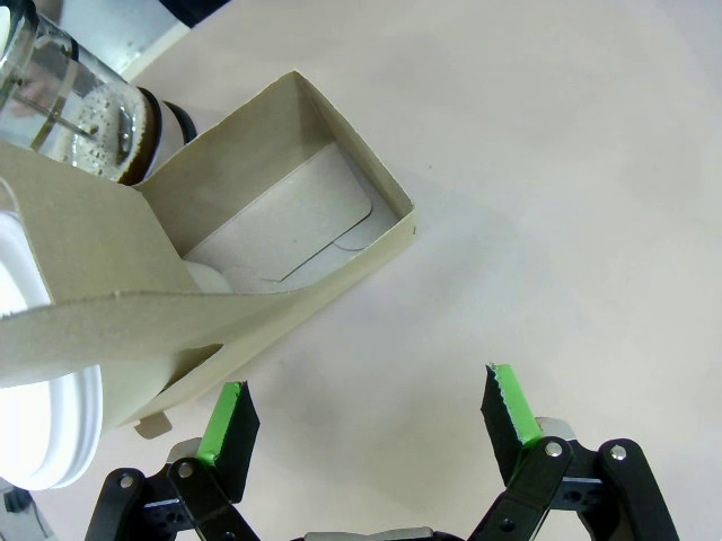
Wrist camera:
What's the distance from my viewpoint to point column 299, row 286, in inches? about 9.8 in
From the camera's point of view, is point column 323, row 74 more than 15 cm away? yes
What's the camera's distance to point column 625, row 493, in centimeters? about 7.1 cm
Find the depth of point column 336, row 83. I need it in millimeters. about 256 mm
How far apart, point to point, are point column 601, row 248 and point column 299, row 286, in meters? about 0.189 m
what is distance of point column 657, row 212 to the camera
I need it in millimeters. about 217 mm
